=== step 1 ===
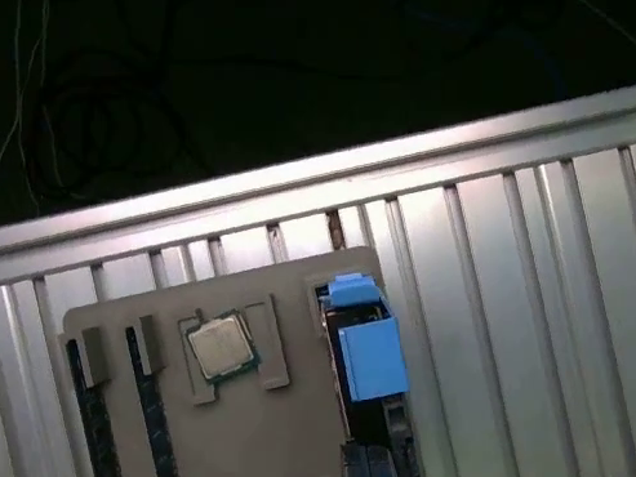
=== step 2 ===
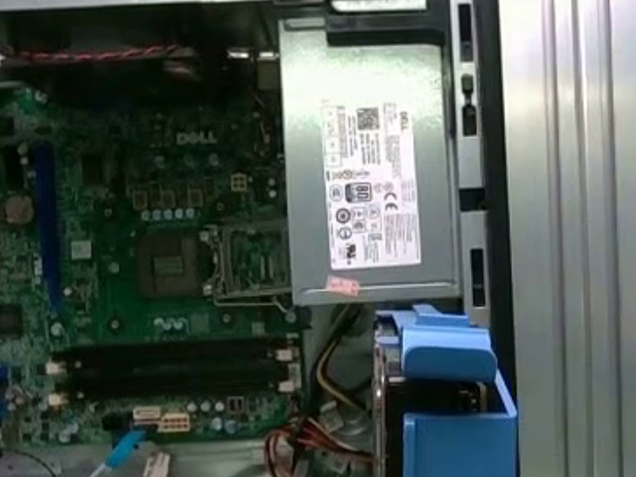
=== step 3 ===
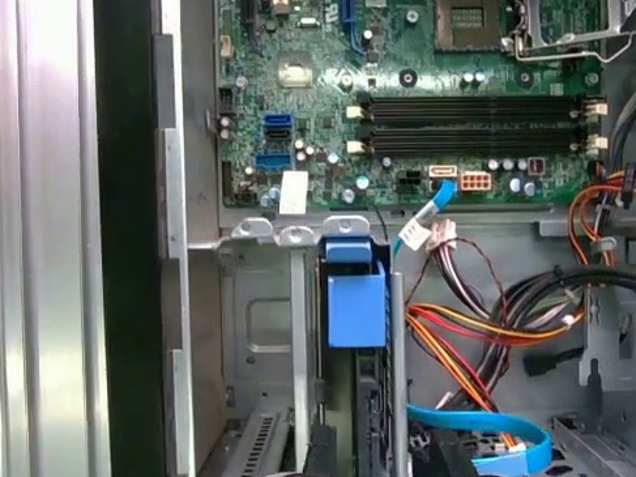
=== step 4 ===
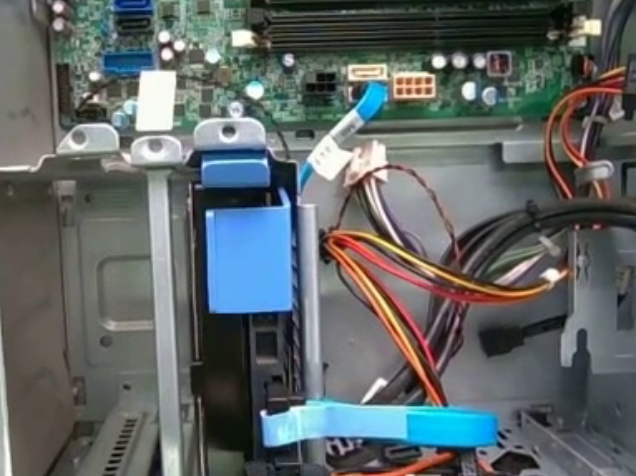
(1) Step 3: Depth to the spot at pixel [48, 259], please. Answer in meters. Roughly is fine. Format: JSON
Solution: {"value_m": 0.36}
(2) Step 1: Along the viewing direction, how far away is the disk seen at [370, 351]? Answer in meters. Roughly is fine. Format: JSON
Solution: {"value_m": 0.17}
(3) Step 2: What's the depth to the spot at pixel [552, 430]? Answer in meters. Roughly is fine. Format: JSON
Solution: {"value_m": 0.47}
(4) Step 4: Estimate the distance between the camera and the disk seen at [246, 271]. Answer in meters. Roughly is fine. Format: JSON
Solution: {"value_m": 0.16}
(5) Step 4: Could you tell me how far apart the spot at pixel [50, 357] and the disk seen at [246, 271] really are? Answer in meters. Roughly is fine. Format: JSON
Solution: {"value_m": 0.15}
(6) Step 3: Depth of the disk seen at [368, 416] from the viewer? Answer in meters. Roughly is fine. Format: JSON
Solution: {"value_m": 0.19}
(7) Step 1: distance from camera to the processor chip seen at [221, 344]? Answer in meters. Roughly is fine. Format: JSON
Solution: {"value_m": 0.31}
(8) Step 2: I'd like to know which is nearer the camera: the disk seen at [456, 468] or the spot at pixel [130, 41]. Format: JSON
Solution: {"value": "disk seen at [456, 468]"}
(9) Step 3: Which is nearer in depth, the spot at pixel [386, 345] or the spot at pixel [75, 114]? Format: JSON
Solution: {"value": "spot at pixel [386, 345]"}
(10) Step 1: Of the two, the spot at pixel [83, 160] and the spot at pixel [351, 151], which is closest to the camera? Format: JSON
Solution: {"value": "spot at pixel [351, 151]"}
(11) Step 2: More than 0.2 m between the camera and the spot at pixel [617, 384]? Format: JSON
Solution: {"value": true}
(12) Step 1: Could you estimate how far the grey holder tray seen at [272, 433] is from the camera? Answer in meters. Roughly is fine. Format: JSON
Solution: {"value_m": 0.32}
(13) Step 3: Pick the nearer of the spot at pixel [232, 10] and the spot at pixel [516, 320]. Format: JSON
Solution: {"value": "spot at pixel [516, 320]"}
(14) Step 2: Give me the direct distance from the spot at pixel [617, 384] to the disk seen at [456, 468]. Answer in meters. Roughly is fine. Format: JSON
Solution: {"value_m": 0.41}
